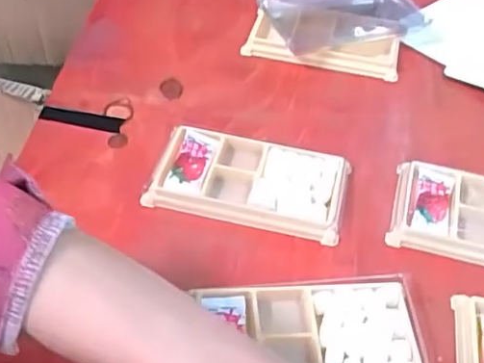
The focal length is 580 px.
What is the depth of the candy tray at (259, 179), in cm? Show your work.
Edges: (156, 165), (344, 205)
Physical size ~ 13.7 cm
Apparent size = sqrt((344 - 156)**2 + (205 - 165)**2) = 192 px
Distance = focal length * physical size / apparent size = 580 * 13.7 / 192 = 41.4 cm
